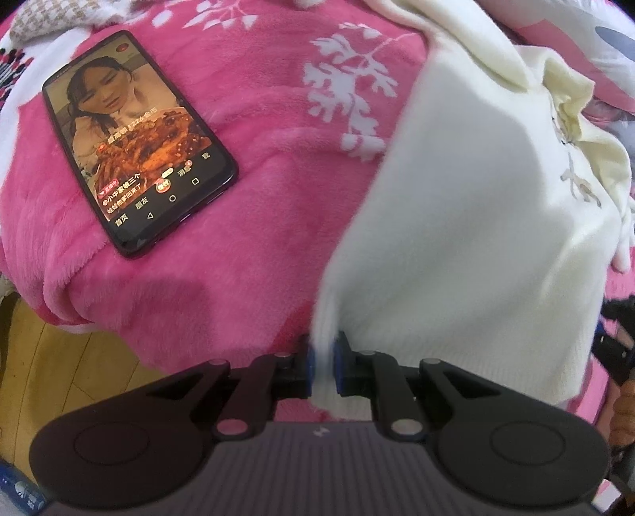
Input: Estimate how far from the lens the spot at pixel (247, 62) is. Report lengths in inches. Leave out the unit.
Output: 6.5
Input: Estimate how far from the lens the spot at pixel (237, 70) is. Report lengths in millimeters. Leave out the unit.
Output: 165
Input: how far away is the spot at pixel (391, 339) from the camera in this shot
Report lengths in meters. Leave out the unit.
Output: 0.153
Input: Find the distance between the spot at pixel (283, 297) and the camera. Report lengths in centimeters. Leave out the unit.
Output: 15.9
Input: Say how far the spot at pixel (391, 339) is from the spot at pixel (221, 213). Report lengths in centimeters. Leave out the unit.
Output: 11.4
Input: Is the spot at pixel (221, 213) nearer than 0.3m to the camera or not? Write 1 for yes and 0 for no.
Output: 1
